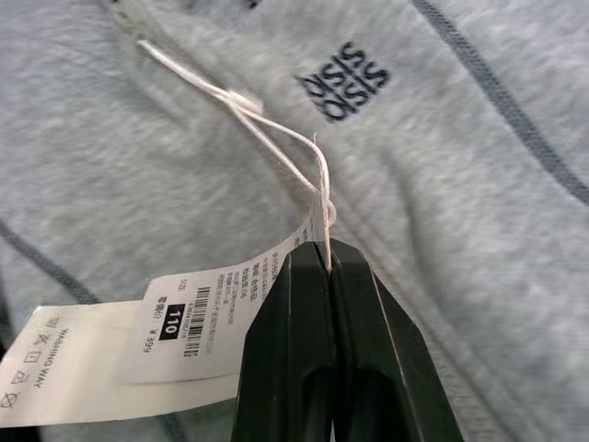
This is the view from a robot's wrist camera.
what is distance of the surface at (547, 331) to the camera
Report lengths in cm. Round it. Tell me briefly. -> The surface at (547, 331) sits 11 cm from the camera.
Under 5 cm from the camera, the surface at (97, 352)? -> Nope
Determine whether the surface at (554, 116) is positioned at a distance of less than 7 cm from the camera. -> Nope
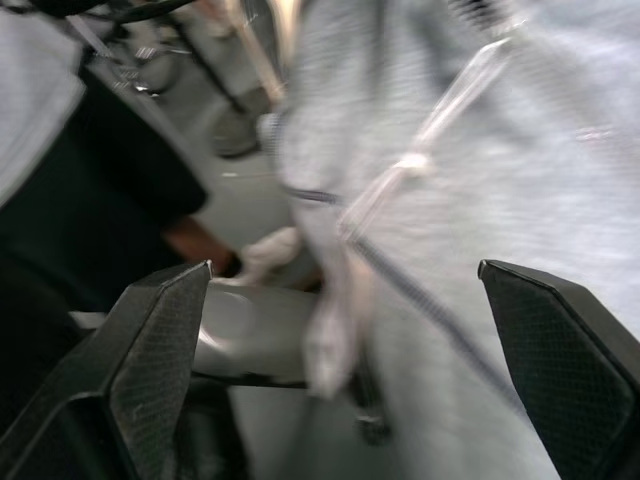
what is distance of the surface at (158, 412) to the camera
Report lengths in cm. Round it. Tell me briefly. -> The surface at (158, 412) sits 7 cm from the camera.
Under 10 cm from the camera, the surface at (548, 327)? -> Yep
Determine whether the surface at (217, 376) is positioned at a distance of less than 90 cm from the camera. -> Yep
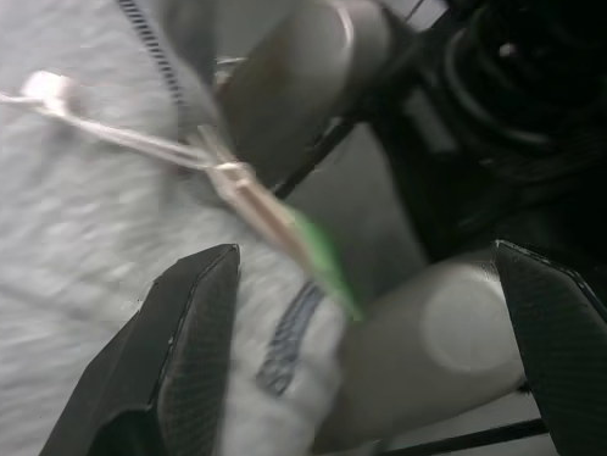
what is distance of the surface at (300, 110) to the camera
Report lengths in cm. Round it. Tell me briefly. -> The surface at (300, 110) sits 41 cm from the camera.
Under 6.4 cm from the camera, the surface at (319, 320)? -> Nope
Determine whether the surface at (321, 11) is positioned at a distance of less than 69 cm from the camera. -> Yep
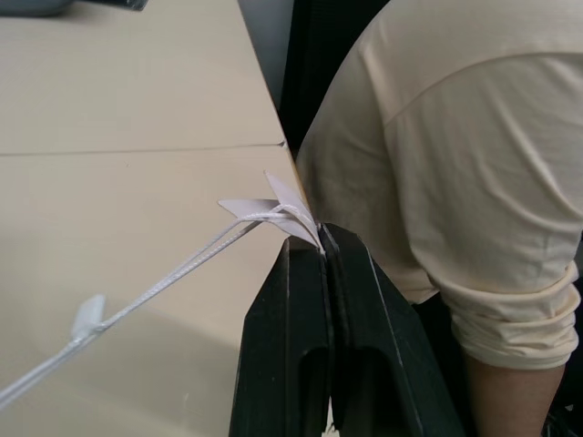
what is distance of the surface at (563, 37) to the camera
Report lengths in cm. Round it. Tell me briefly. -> The surface at (563, 37) sits 21 cm from the camera.
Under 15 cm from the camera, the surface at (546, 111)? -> Nope
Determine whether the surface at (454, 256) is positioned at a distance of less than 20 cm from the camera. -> Nope
